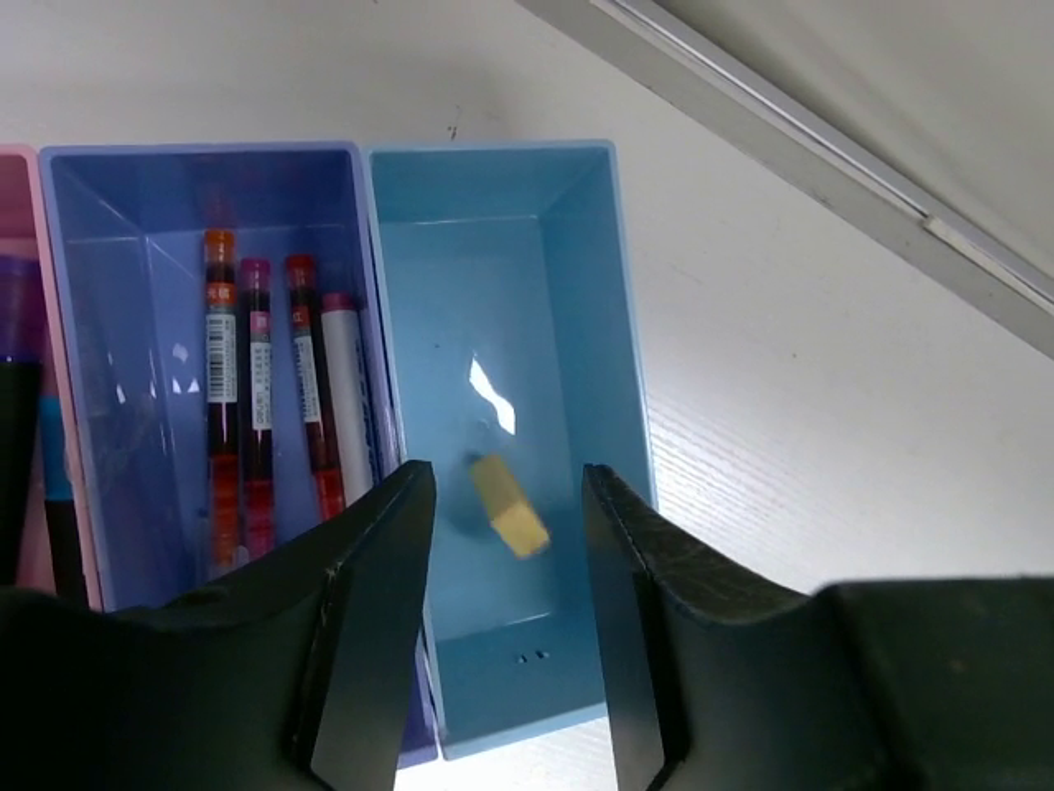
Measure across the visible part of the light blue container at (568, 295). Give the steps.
Actual span ≈ 16.5 cm
Opposite edges: (490, 148), (560, 727)
Apparent span = √((560 − 490)² + (727 − 148)²) = 583 px
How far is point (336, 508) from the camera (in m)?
0.225
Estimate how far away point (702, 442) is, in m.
0.280
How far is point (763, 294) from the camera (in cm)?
29.1
